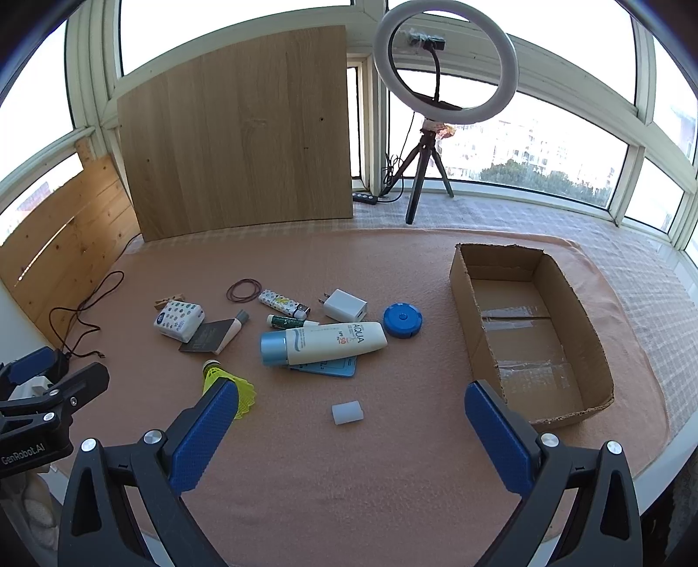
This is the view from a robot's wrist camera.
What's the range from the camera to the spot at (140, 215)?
503 mm
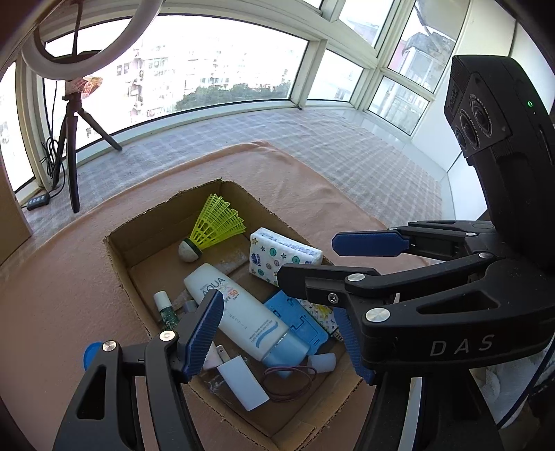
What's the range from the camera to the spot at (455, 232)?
99 mm
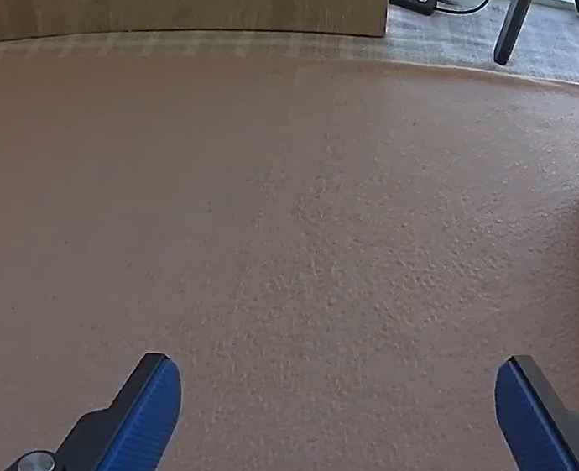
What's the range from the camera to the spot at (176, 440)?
243 mm
